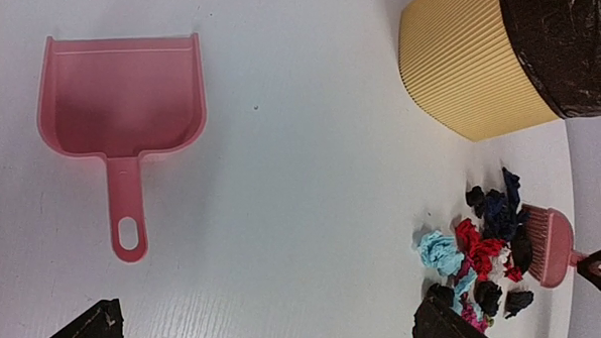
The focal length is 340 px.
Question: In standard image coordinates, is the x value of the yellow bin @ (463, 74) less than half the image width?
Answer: no

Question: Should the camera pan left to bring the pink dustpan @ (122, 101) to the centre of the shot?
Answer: yes

